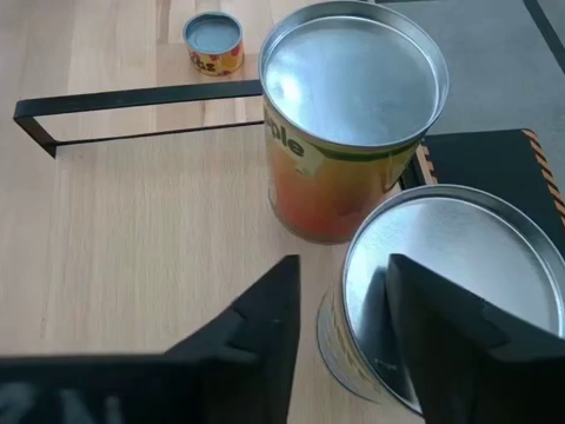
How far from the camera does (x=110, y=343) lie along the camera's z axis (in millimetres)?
331

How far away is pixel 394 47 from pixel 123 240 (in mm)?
309

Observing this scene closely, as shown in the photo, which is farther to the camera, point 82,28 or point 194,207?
point 82,28

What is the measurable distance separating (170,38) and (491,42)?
1660 mm

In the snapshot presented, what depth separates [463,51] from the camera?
158.8 centimetres

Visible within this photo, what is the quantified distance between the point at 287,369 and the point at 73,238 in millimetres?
347

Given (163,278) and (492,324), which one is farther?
(163,278)

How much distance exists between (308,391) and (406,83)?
0.27m

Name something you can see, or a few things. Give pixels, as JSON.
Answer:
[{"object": "orange pineapple can", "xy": [349, 130]}, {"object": "blue-labelled can", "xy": [477, 283]}]

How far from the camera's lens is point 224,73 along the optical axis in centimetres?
44.2

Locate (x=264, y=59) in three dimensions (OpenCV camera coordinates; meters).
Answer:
(-0.006, -0.054, 0.136)

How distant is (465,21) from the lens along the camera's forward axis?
65.34 inches

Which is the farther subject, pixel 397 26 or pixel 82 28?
pixel 82 28

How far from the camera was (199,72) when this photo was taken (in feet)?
1.45

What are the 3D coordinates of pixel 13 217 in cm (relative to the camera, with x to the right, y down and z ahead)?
(-25.2, 0.5, 37.4)

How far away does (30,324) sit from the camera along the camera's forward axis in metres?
0.34

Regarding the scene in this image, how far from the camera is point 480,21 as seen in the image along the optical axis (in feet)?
5.46

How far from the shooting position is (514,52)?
5.227 feet
